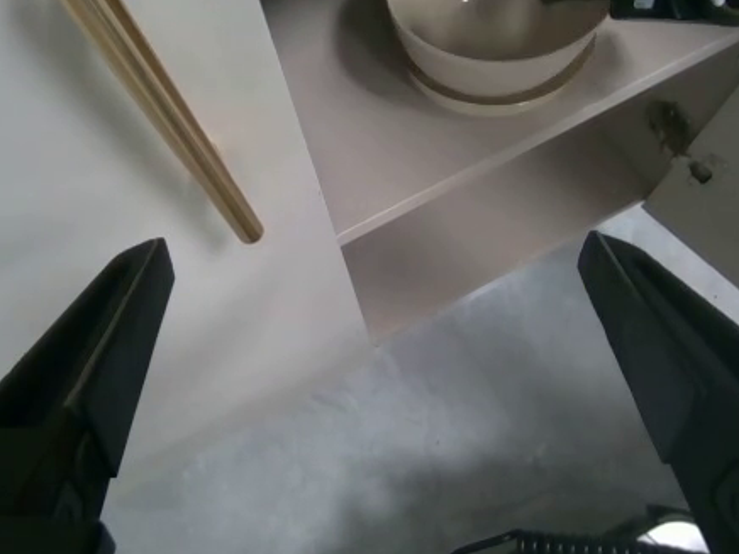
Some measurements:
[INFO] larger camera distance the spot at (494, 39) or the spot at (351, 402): The spot at (351, 402)
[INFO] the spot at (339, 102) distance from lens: 42.4cm
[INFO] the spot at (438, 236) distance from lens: 74.1cm
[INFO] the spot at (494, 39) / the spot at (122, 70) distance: 35.5cm
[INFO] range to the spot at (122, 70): 14.3cm
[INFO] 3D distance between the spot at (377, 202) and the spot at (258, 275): 10.7cm
